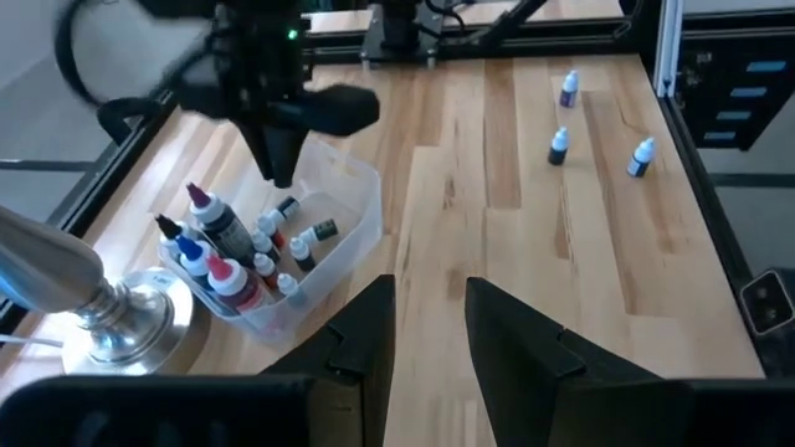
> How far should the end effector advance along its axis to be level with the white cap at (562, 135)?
38.3 cm.
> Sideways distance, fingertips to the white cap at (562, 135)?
17.8 cm right.
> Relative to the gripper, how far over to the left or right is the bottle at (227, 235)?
18.0 cm left.
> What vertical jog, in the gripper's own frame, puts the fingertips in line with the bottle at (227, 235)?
8.5 cm down.
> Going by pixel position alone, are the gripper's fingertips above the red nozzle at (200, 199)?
No.
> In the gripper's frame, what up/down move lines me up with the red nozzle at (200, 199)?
4.5 cm down.
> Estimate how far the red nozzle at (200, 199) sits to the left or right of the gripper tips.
19.4 cm left.
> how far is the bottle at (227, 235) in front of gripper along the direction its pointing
26.8 cm.
